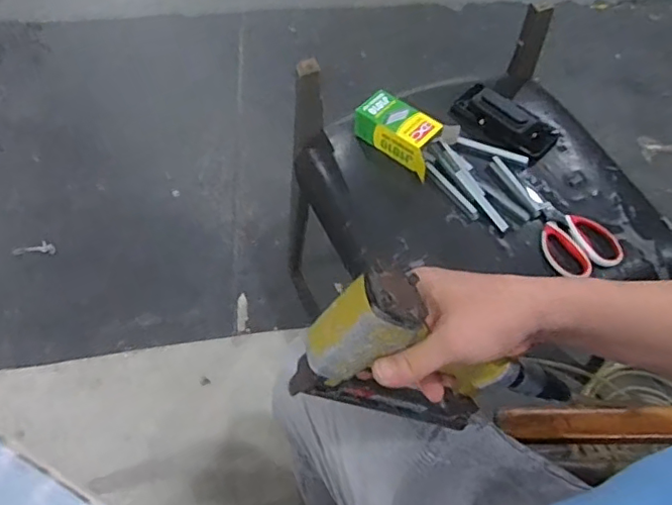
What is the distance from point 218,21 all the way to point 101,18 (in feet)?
1.319

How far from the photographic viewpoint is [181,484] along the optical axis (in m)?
1.045

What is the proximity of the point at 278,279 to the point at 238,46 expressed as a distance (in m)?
0.808

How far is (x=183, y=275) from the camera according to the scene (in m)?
1.293

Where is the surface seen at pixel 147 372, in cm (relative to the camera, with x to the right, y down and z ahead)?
(-38.2, 24.3, 116.9)

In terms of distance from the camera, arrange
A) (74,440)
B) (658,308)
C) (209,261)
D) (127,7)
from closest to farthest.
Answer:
(658,308)
(74,440)
(209,261)
(127,7)

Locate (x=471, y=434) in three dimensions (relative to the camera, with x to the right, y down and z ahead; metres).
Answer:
(0.130, 0.175, 0.552)

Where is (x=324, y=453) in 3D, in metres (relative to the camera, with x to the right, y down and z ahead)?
(-0.012, 0.214, 0.613)

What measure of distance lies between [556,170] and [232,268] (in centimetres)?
73.9

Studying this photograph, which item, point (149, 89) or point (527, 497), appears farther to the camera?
point (149, 89)

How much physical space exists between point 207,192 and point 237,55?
0.512 m

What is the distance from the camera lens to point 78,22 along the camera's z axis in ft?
5.939

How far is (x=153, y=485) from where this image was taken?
3.410 feet

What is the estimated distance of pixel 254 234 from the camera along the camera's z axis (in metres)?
1.361

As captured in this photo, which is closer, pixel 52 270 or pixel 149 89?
pixel 52 270

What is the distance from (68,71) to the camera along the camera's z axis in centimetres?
168.4

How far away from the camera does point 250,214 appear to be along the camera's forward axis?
1.398m

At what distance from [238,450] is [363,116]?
65.9cm

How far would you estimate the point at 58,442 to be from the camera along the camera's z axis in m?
1.076

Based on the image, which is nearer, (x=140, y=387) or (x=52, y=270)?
(x=140, y=387)

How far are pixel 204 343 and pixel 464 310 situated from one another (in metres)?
0.891

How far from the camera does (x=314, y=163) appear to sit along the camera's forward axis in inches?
35.92

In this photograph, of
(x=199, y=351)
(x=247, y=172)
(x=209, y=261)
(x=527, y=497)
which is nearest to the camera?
(x=527, y=497)
